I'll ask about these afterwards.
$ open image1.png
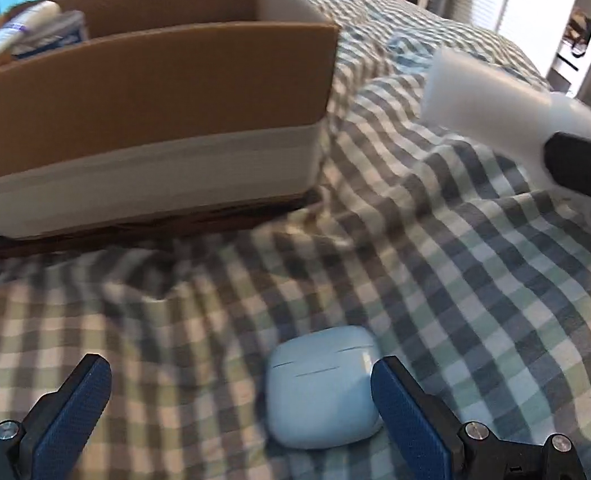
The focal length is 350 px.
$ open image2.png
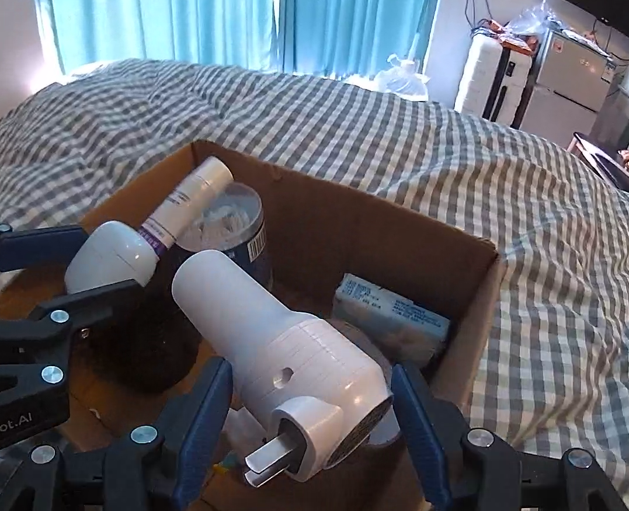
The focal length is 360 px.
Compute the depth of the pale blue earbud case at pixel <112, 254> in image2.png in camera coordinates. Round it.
0.14m
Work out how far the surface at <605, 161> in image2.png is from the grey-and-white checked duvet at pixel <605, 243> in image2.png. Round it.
1.16m
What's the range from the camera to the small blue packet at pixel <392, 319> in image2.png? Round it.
0.21m
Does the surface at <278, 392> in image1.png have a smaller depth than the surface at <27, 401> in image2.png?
No
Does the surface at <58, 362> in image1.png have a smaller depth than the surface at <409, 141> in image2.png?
Yes
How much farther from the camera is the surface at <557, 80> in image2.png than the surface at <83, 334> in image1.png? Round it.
1.16m
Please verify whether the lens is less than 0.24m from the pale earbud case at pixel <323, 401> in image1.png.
Yes
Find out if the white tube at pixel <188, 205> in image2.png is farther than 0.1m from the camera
Yes
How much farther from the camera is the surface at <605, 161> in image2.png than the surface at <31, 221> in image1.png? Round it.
0.94m
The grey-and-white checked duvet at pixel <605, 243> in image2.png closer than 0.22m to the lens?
No
